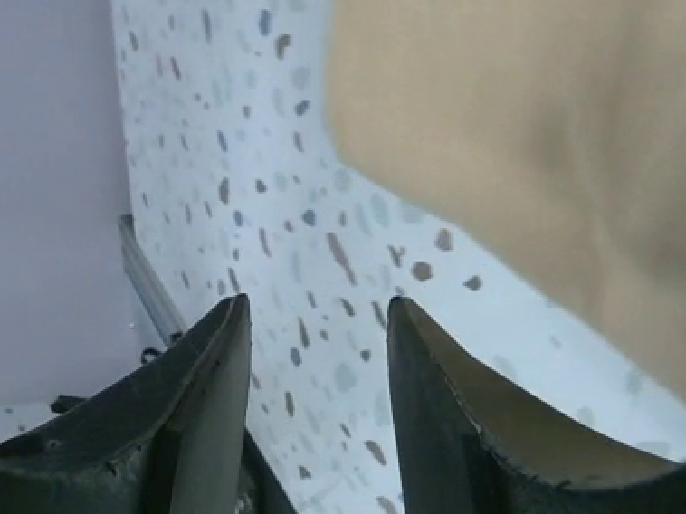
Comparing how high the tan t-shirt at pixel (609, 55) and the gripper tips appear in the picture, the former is higher.
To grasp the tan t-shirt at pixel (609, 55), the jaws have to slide right.
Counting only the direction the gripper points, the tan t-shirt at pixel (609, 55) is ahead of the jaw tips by 2.1 in.
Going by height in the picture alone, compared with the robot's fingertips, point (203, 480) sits lower.
